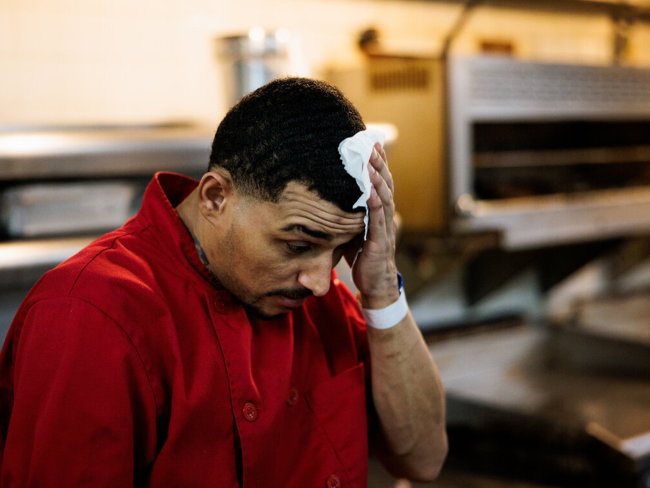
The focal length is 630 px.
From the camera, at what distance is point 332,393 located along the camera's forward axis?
3.78 feet

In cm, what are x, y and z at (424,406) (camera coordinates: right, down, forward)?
(19, 31, 122)

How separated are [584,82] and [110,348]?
2.23m

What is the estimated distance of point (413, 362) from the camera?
1.19 meters

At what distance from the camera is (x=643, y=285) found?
380 centimetres

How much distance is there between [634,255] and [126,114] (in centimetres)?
299

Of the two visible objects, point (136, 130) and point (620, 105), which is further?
point (620, 105)

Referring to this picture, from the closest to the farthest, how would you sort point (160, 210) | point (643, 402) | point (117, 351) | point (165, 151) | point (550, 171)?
point (117, 351) → point (160, 210) → point (165, 151) → point (643, 402) → point (550, 171)

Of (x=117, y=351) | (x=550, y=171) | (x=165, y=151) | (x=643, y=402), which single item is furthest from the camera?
(x=550, y=171)

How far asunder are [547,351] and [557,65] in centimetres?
137

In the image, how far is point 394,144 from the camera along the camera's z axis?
2004mm

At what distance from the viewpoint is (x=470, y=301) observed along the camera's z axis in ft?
10.0

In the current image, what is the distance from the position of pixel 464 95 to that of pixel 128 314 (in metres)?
1.60

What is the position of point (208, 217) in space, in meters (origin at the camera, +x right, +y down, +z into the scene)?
(-0.18, -0.04, 0.98)

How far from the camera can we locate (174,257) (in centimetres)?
101

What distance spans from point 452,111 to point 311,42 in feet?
2.31

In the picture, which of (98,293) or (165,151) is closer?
(98,293)

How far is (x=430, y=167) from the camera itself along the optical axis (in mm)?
2234

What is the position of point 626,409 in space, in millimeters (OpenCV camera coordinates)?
(1109, 610, 2330)

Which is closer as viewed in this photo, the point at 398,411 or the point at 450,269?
the point at 398,411

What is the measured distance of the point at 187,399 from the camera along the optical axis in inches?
35.8

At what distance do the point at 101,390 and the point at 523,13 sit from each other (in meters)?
2.91

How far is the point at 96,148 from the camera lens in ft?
5.05
